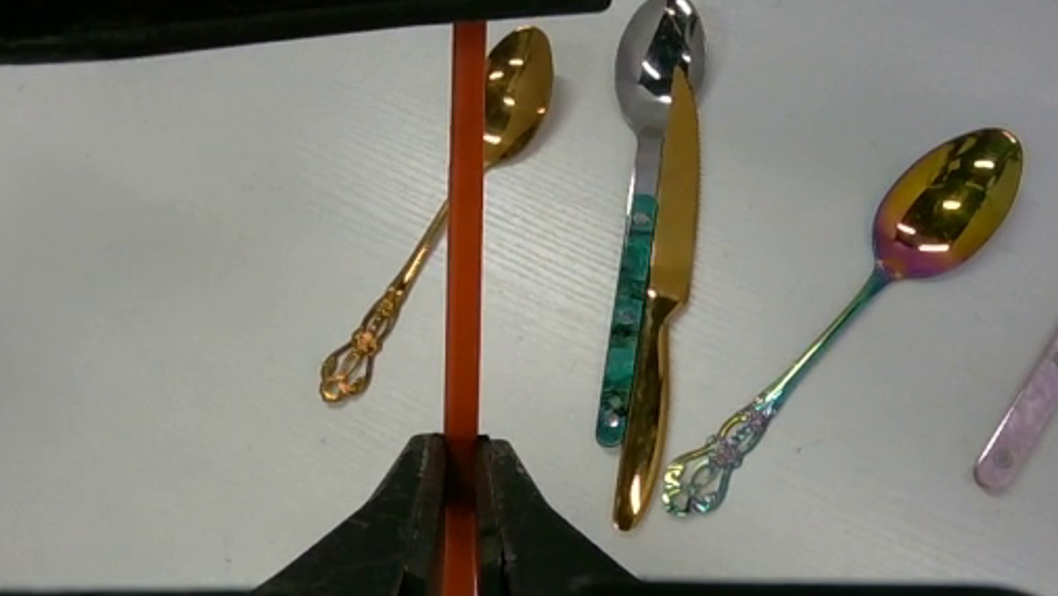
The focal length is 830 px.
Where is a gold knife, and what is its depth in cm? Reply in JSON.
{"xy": [678, 187], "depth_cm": 37.7}
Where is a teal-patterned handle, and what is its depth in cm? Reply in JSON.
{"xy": [636, 260], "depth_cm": 37.0}
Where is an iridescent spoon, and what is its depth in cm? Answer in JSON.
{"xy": [948, 205], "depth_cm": 32.6}
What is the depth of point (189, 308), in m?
0.43
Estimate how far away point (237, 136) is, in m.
0.45
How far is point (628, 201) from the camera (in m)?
0.38
